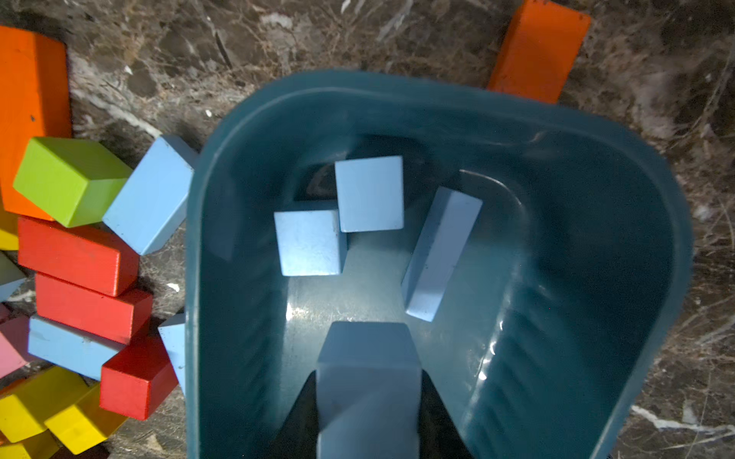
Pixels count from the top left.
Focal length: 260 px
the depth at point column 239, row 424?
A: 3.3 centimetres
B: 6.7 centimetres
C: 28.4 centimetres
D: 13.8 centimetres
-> D
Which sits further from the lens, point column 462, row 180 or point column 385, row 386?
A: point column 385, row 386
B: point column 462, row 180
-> B
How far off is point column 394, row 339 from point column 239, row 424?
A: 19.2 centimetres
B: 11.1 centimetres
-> B
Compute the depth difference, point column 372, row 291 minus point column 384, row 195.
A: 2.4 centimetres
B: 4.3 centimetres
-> B
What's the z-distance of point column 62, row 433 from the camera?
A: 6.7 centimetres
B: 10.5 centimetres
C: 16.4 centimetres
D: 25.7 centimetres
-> C
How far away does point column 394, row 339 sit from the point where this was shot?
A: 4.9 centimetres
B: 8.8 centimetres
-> B
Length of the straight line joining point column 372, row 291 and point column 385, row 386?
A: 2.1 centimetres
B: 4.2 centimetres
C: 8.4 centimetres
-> C
